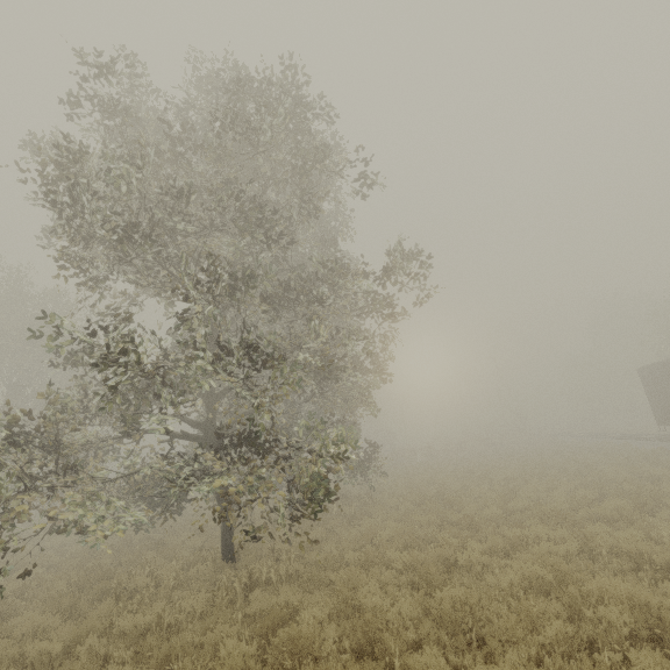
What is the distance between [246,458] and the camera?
28.4 ft

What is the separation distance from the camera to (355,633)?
6437 mm

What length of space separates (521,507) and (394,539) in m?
5.01

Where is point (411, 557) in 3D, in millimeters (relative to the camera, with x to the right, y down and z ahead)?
(1748, 5156, 8820)

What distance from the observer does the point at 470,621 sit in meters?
5.77

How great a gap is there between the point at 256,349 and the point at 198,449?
3276mm

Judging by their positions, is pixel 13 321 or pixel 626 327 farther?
pixel 626 327

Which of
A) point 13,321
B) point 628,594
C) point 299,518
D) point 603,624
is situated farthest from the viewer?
point 13,321

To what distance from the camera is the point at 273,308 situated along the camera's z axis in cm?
1041

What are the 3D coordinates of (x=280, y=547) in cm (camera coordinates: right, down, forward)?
(-164, 631, 1120)

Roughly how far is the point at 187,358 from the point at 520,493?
13798mm

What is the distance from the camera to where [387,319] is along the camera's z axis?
45.2 feet

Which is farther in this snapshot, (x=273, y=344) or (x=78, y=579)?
(x=78, y=579)

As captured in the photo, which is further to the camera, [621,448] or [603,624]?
[621,448]

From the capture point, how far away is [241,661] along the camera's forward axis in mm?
5436

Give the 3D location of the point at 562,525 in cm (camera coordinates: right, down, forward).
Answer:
(605, 506, 1025)

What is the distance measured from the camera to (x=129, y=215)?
8178 millimetres

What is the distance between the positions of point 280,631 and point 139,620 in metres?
3.45

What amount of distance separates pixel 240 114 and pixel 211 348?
7.16 metres

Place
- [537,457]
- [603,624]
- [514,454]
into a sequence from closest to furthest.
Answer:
[603,624], [537,457], [514,454]

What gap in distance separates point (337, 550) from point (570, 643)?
6.93m

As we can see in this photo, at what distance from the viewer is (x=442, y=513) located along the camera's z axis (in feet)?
43.0

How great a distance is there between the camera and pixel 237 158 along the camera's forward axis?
12.1 m
